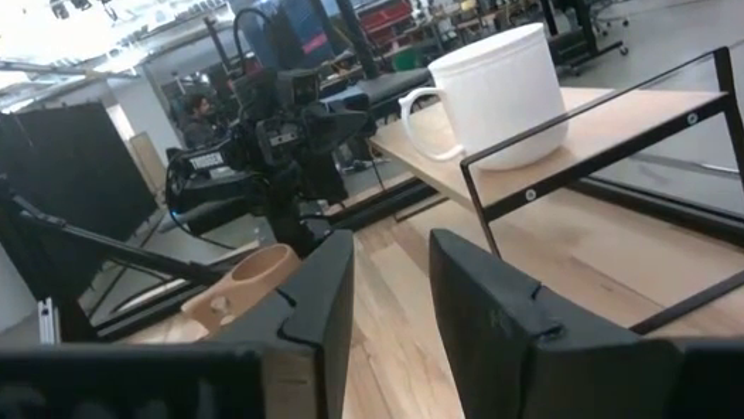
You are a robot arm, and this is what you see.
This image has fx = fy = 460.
the white mug @ x=497, y=91 side relative to gripper (left/right): Right.
fingertip approach distance the white mug @ x=497, y=91: 21.7 centimetres.
